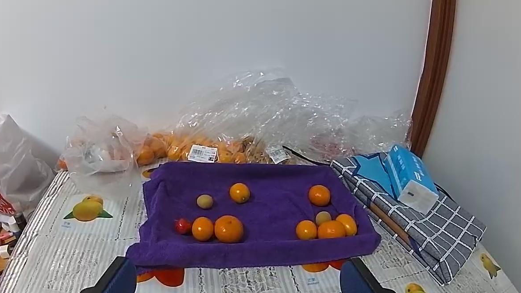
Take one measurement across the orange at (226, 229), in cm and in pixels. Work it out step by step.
Real span: about 4.1 cm
Endpoints: (214, 229), (243, 229)
Apparent span = 243 - 214 = 29 px
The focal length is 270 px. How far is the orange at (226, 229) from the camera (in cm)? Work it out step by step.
Depth = focal length * real span / apparent span = 270 * 4.1 / 29 = 38.2 cm
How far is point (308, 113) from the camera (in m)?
0.636
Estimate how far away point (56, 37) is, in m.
0.460
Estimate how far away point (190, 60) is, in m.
0.559
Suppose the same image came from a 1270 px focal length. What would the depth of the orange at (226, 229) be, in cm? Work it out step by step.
Depth = focal length * real span / apparent span = 1270 * 4.1 / 29 = 179.6 cm
